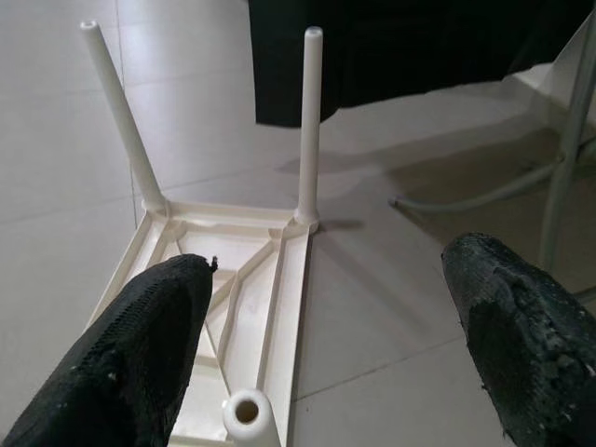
Is the spot at 537,293 nearer to the camera than the spot at 97,209, or the other way round? Tell me briefly.
The spot at 537,293, by the look of it.

Camera-to-spot at 306,228 range? Tell me briefly.
Estimated at 0.791 metres.

So how far away from us is the spot at 282,84 in this picture? Tell me briefly.
0.731 metres or so.

